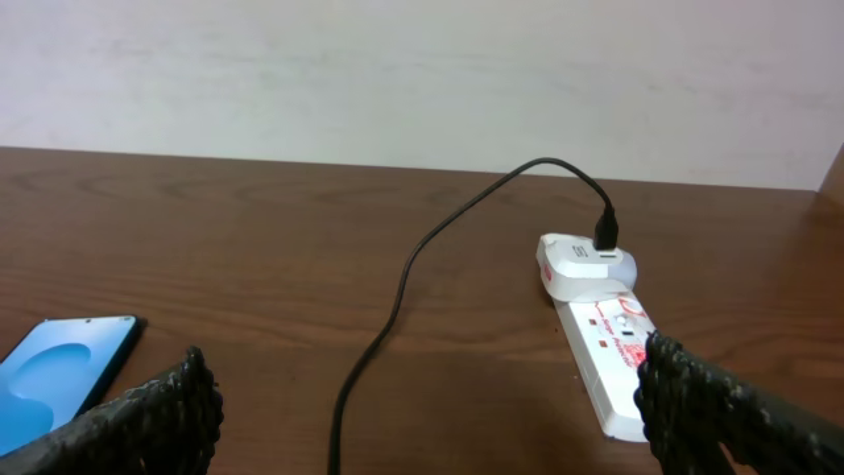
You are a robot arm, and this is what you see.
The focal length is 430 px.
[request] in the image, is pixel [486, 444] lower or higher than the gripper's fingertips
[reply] In the image, pixel [486, 444] appears lower than the gripper's fingertips.
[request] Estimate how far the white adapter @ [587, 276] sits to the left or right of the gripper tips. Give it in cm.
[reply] For the white adapter @ [587, 276]: 12.8 cm to the right.
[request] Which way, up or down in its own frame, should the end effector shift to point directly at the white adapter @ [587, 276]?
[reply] For pointing at the white adapter @ [587, 276], the required vertical shift in the end effector's frame is down.
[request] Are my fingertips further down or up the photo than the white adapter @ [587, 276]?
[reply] The fingertips are further down in the photo.
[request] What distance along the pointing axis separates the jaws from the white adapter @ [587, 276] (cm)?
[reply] About 21.3 cm, forward only.
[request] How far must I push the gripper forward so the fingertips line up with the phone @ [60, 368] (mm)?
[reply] Roughly 149 mm ahead of the tips.
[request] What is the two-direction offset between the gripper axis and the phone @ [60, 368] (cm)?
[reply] In the gripper frame, pointing the fingers straight at the phone @ [60, 368] calls for a shift of 24.2 cm to the left and 12.9 cm down.
